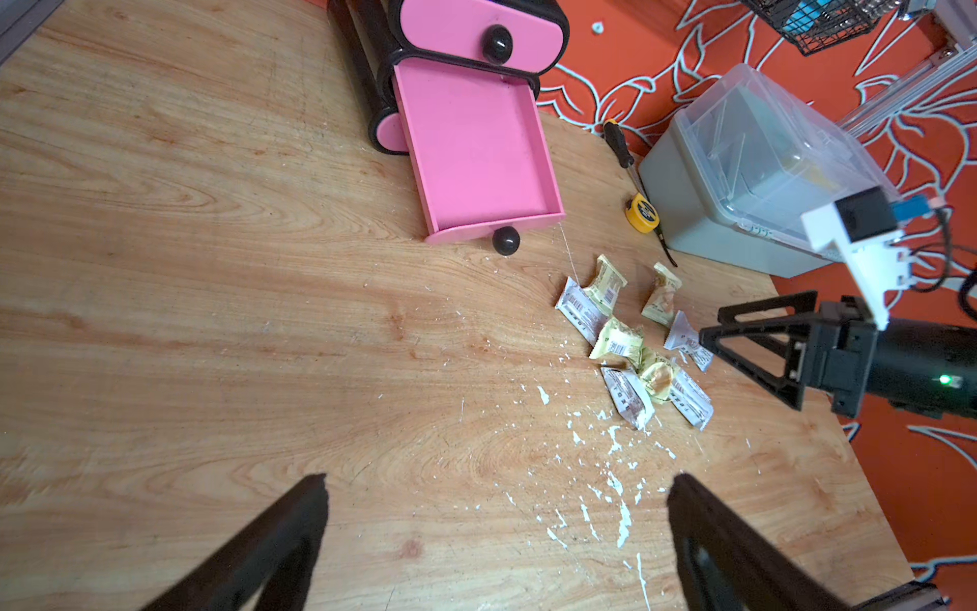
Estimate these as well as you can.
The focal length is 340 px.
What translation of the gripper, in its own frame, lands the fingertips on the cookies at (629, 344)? right 0.161 m, down 0.144 m, forward 0.275 m
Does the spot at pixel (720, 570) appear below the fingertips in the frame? yes
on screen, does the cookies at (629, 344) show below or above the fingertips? above
